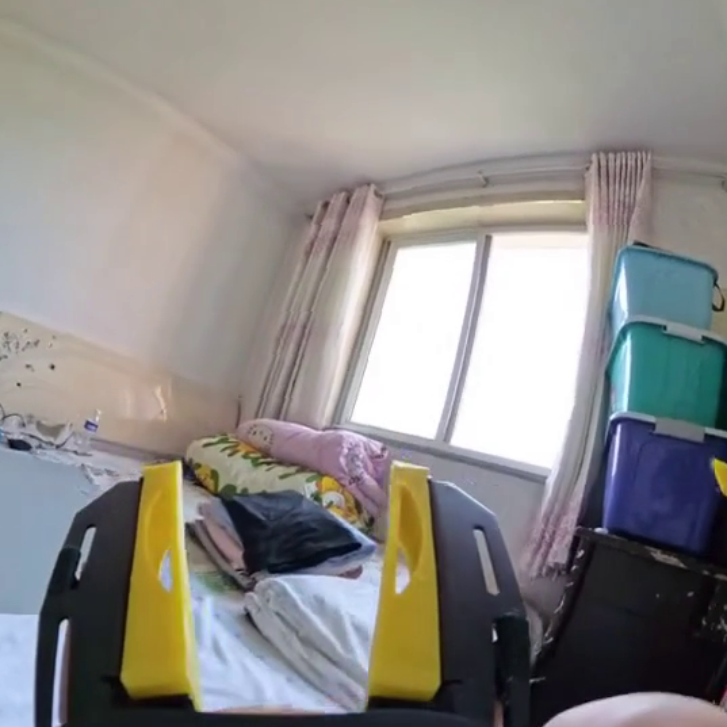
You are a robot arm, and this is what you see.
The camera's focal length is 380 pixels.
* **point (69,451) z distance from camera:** 156.0cm.
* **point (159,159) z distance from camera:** 245.9cm.
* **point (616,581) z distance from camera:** 83.6cm.
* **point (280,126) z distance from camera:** 266.5cm.
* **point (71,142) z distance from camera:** 190.1cm.
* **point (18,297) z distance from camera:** 170.2cm.
